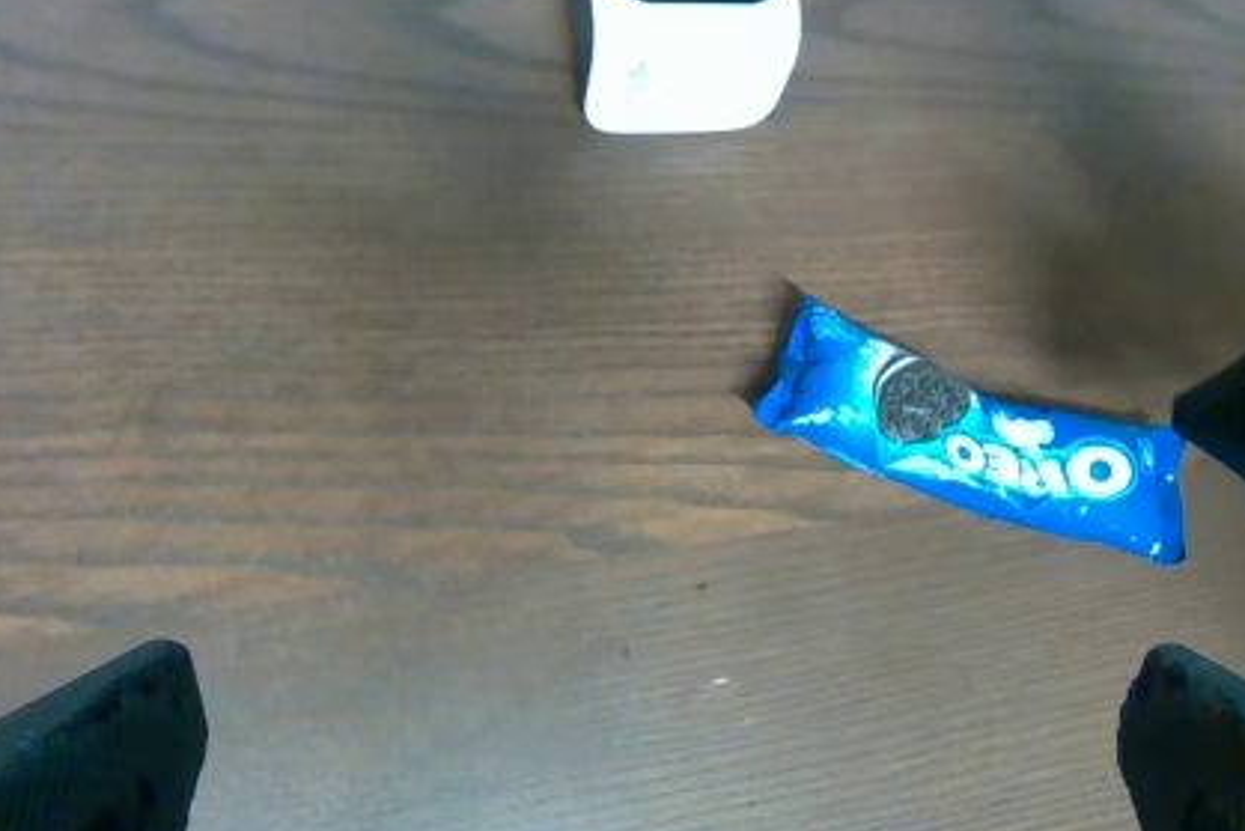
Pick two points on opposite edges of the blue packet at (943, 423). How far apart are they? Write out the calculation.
Actual size: about 18.1 cm
Edges: (781, 365), (1182, 509)
Size in the image = sqrt((1182 - 781)^2 + (509 - 365)^2) = 426 px
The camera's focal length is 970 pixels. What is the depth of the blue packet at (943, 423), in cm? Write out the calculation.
Depth = focal length * actual size / size in the image = 970 * 18.1 / 426 = 41.2 cm
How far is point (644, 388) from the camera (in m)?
0.398
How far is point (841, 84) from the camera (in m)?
0.472
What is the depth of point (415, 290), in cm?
38.8
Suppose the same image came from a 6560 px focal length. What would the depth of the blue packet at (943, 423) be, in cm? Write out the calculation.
Depth = focal length * actual size / size in the image = 6560 * 18.1 / 426 = 278.7 cm
